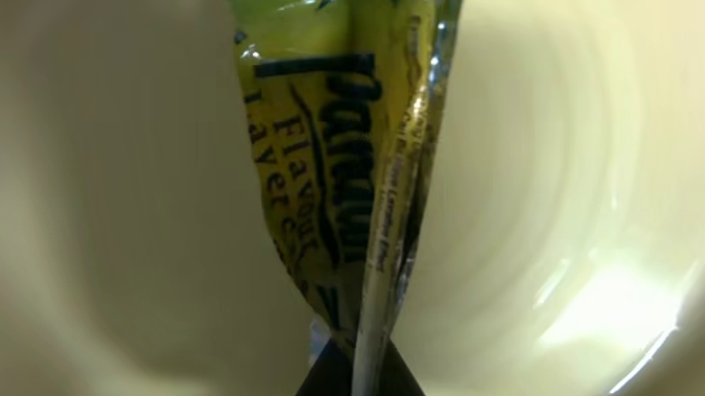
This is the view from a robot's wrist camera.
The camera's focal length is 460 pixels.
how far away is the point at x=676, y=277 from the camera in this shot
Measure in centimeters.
9.0 cm
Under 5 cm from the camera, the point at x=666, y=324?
No
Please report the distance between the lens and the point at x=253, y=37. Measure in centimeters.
9.2 cm
